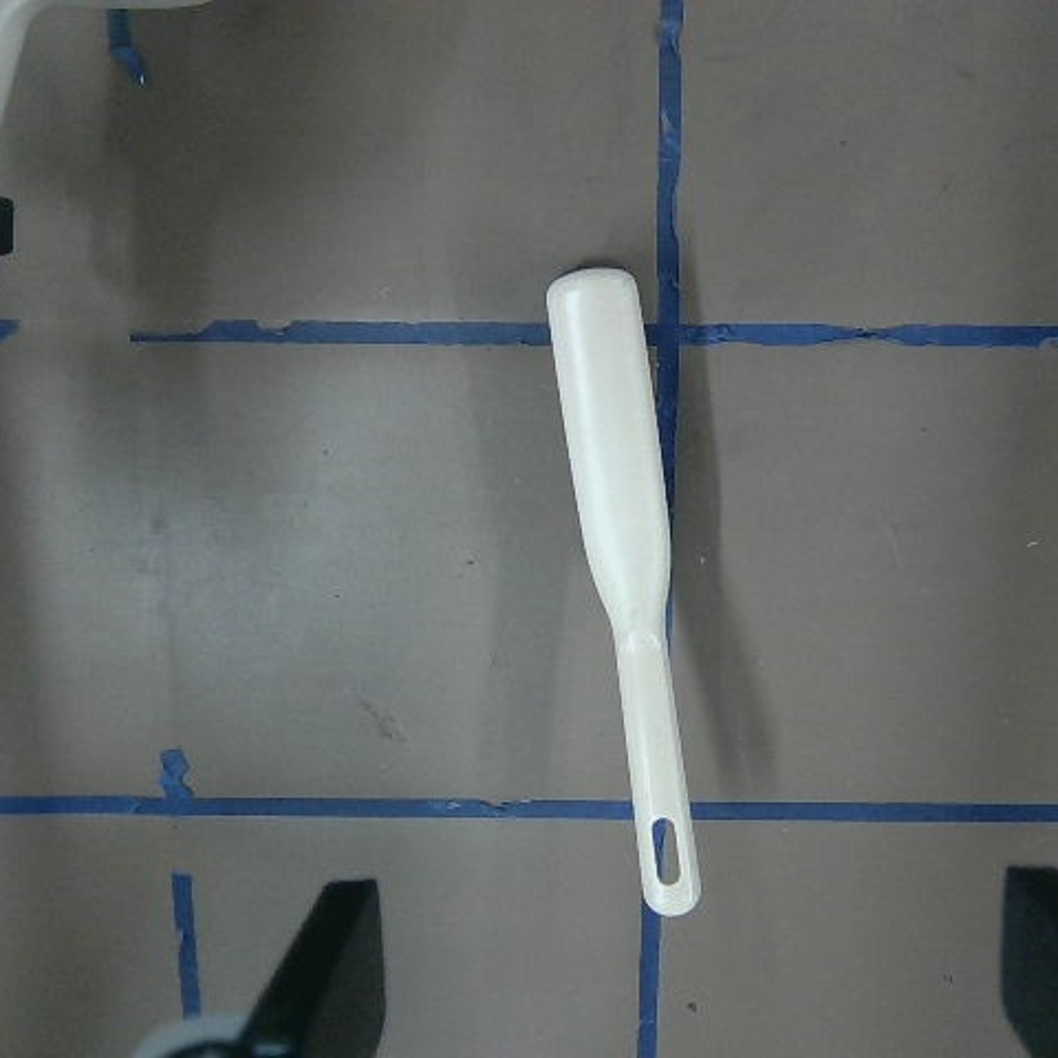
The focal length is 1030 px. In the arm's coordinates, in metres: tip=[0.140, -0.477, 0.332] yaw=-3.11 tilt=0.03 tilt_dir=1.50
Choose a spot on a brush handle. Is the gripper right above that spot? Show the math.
Brush handle: at (596, 318)
Where the gripper would land: (639, 570)
Gap right in the picture ≈ -0.017 m
Gap up in the picture ≈ 0.109 m
Picture right, in the arm's axes = (cos(yaw), sin(yaw)) = (cos(-3.11), sin(-3.11)) = (-1.000, -0.032)
Picture up, in the arm's axes = (-sin(yaw), cos(yaw)) = (0.032, -1.000)
Move = gap right * picture right + gap up * picture up = -0.017 * (-1.000, -0.032) + 0.109 * (0.032, -1.000) = (0.020, -0.108) m
Goal = tip + move = (0.140, -0.477) + (0.020, -0.108) = (0.160, -0.585) m
Length of the move = sqrt(0.020^2 + (-0.108)^2) = 0.110 m
Lined up (within 0.02 m)? 0.110 >= 0.02, so no
